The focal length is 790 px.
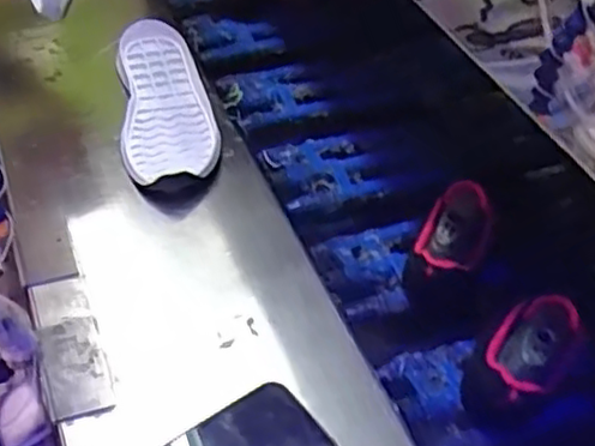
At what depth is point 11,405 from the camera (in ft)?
2.01

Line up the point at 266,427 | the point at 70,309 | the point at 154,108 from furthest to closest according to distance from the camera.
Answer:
1. the point at 154,108
2. the point at 70,309
3. the point at 266,427

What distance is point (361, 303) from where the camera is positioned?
29.14 inches

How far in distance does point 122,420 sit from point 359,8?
84.0 centimetres

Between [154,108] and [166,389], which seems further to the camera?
[154,108]

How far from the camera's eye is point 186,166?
2.505 feet

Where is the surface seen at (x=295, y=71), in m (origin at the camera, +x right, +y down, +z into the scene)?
(-0.004, -0.195, 1.021)

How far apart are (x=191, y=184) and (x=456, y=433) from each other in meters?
0.32

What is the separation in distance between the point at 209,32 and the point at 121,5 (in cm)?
18.6

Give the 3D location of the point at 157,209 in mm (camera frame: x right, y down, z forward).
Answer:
(-136, -13, 753)

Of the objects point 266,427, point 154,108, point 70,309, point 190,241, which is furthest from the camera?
point 154,108

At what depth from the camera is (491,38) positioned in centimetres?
110.4

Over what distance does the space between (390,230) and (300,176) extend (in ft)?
0.38

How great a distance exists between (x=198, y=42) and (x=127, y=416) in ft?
1.93

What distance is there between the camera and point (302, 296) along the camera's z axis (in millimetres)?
695

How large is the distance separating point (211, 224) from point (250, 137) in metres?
0.20

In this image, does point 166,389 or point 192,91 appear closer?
point 166,389

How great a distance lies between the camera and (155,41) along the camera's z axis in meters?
0.92

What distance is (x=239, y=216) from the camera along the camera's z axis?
756 mm

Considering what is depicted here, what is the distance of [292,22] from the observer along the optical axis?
4.019ft

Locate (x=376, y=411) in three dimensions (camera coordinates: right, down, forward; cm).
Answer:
(5.8, 14.5, 62.4)

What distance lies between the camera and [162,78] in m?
0.88

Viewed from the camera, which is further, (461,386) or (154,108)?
(154,108)
